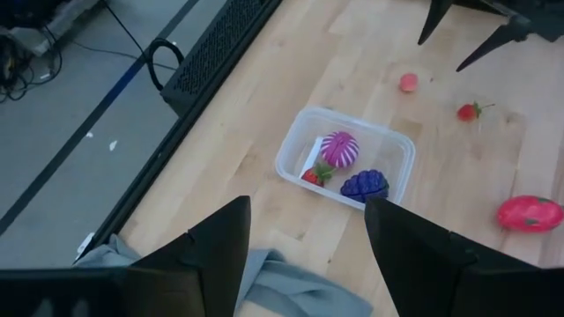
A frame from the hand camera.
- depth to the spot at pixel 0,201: 144 cm
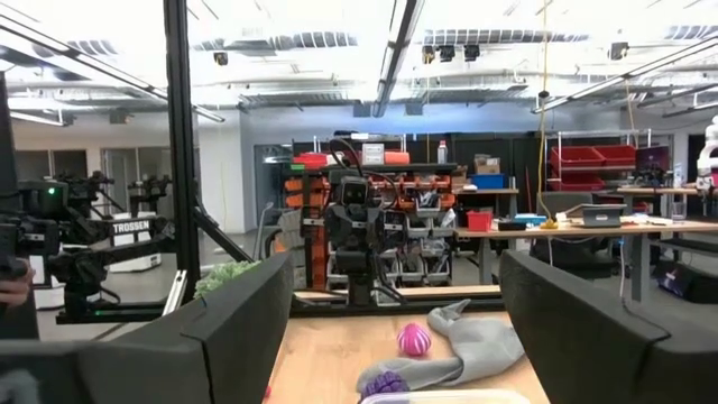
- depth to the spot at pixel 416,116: 518 cm
